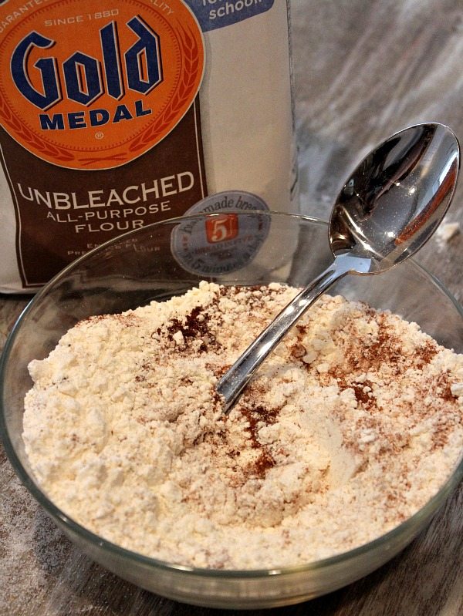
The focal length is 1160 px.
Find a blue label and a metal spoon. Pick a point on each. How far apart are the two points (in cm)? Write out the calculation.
Blue label: at (221, 233), depth: about 48.5 cm
Metal spoon: at (370, 227), depth: about 46.1 cm
Difference in the image plane: about 6.0 cm
Depth difference = 48.5 - 46.1 = 2.4 cm
Straight-line distance = sqrt(difference in the image plane^2 + depth difference^2) = sqrt(6.0^2 + 2.4^2) = 6.5 cm
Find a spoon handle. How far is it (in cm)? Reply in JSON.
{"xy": [275, 334], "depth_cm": 43.4}
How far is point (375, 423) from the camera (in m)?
0.406
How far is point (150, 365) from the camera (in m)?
0.431
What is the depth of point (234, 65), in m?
0.451
